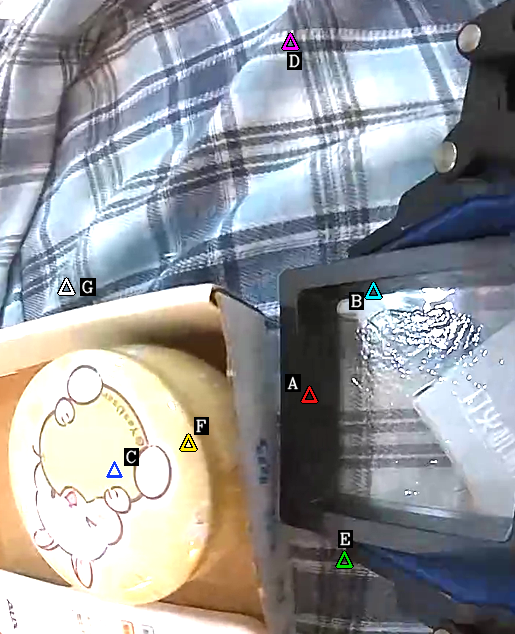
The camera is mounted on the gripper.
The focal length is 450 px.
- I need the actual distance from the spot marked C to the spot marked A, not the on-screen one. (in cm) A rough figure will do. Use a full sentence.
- Measured in 3D, the distance from the spot marked C to the spot marked A is 5 centimeters.
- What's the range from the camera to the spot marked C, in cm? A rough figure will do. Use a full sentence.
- The camera sees the spot marked C at a depth of 10 centimeters.
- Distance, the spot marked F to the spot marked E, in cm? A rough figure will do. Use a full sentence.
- The straight-line distance between the spot marked F and the spot marked E is 7 centimeters.
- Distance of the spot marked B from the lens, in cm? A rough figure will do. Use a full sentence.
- The distance between the lens and the spot marked B is 11 centimeters.
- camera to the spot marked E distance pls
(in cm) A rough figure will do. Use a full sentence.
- From where the picture was taken, the spot marked E is about 12 centimeters away.
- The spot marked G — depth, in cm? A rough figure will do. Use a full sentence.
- Looking through the camera, the spot marked G is about 16 centimeters away.
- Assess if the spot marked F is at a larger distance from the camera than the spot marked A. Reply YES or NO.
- NO
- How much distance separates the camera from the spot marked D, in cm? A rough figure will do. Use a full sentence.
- The camera is separated from the spot marked D by 14 centimeters.
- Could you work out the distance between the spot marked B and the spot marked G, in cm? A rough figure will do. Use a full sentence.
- The straight-line distance between the spot marked B and the spot marked G is 11 centimeters.
